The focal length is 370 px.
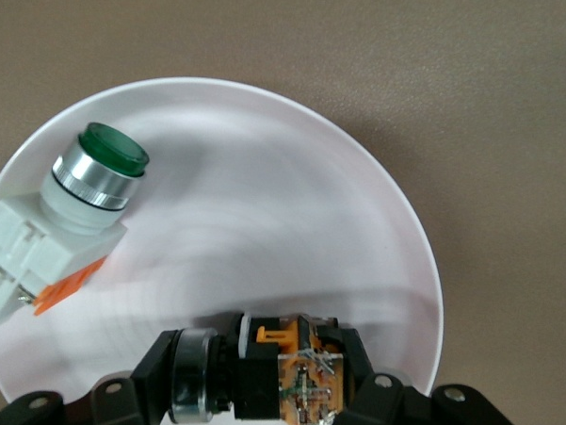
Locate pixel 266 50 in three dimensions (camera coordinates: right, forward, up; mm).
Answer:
(-6, 133, 59)

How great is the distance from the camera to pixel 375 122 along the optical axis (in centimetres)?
13.5

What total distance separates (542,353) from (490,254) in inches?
1.96

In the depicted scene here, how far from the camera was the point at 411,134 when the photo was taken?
5.32 inches

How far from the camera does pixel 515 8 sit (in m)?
0.123

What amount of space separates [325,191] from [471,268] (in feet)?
0.219

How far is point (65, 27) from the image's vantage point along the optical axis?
13.7cm

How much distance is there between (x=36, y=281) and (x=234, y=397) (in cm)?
8.0

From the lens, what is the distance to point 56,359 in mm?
161

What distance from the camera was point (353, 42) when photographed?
0.426 ft

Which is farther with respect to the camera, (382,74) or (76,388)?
(76,388)

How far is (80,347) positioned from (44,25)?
134mm

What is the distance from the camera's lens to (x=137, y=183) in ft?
0.423

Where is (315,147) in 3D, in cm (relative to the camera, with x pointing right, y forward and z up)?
(1.1, 13.0, 2.3)

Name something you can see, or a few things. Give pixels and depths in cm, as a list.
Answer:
- green switch (70, 220): 12.2 cm

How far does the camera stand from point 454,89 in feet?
0.428

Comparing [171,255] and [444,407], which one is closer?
[444,407]

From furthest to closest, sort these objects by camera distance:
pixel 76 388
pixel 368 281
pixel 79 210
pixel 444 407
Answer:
pixel 76 388
pixel 368 281
pixel 79 210
pixel 444 407
